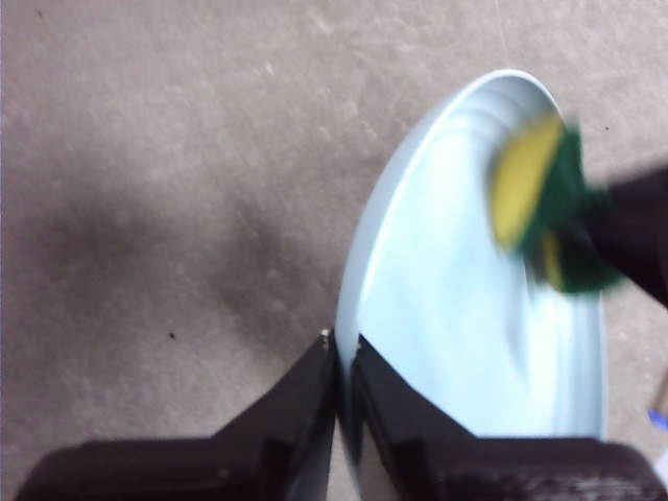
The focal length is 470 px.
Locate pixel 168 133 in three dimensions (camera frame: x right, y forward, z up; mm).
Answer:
(-119, 327, 81)

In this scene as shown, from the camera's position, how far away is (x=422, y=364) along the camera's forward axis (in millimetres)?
158

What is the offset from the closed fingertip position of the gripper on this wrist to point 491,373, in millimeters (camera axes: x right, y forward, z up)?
(58, 53, -21)

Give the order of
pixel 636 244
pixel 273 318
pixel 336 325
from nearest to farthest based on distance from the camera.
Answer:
pixel 336 325 → pixel 636 244 → pixel 273 318

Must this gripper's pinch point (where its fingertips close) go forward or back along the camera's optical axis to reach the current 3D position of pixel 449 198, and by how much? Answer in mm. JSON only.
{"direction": "forward", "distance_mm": 38}

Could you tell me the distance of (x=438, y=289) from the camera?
6.57 inches

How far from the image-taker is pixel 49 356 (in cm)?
25.3

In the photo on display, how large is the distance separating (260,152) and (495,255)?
21.0cm

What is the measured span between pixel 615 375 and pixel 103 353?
1.221 feet

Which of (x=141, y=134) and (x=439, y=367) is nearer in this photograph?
(x=439, y=367)

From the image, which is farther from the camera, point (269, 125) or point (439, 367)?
point (269, 125)

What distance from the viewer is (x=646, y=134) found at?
530mm

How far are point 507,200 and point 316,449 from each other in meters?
0.133

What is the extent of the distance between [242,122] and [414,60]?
18.8 centimetres

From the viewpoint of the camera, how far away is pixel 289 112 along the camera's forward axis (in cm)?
37.0

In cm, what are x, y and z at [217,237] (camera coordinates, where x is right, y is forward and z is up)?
(-8.1, 31.0, 0.9)

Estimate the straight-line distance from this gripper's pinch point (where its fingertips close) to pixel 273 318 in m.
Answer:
0.175

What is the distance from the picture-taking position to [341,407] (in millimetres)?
122

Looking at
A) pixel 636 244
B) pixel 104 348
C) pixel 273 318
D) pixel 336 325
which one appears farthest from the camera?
pixel 273 318

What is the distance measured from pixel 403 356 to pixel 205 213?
205 mm

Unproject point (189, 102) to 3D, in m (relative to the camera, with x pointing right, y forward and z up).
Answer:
(-0.110, 0.342, 0.107)

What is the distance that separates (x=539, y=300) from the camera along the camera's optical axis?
0.700 ft

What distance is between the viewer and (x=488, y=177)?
0.616ft

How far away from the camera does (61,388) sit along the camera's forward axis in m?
0.249

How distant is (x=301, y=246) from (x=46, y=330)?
0.156m

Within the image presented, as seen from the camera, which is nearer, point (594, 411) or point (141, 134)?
point (594, 411)

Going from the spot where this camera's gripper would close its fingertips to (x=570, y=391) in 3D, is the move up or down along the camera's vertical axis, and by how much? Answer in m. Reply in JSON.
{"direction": "down", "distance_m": 0.038}
